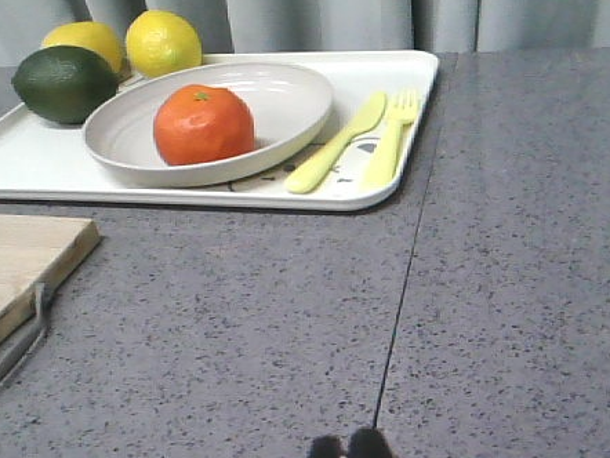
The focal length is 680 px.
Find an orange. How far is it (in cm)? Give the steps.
Position in the image: (204, 122)
Edge pixels: (154, 128), (251, 116)
Size in the image = √((251 − 154)² + (128 − 116)²) = 98 px
True size ≈ 6.8 cm
Depth = focal length × true size / size in the image = 680 × 6.8 / 98 = 47.2 cm
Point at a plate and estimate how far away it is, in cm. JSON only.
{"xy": [287, 97], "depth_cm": 60.8}
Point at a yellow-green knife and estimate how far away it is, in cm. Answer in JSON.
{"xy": [312, 170], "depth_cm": 48.9}
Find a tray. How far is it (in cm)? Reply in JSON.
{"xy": [24, 156], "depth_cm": 57.1}
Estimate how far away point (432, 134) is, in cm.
53.4
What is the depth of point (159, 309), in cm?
39.4
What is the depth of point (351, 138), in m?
0.533
